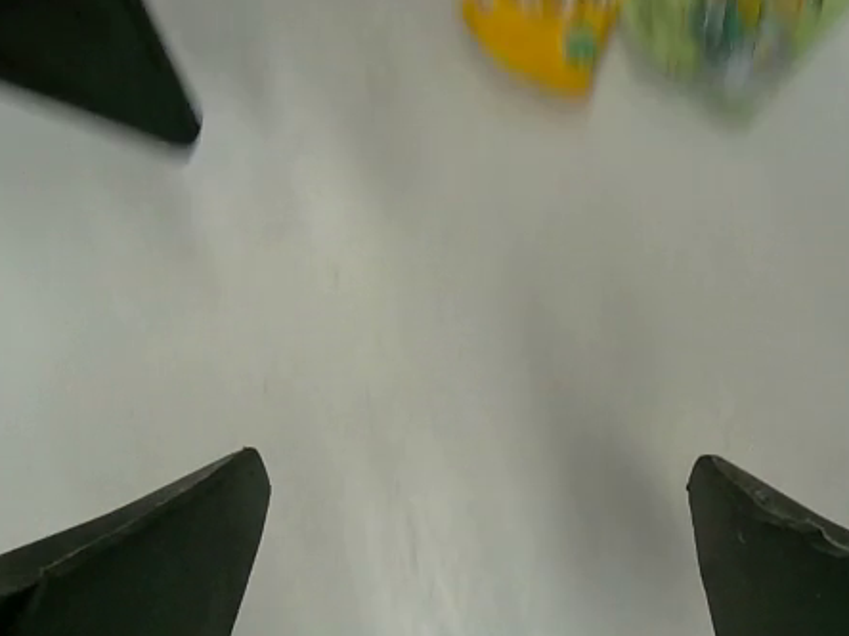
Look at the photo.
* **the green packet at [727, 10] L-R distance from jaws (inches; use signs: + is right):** 3.7
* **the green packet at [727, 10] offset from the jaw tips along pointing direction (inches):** 9.1
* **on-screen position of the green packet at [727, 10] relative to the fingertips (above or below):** above
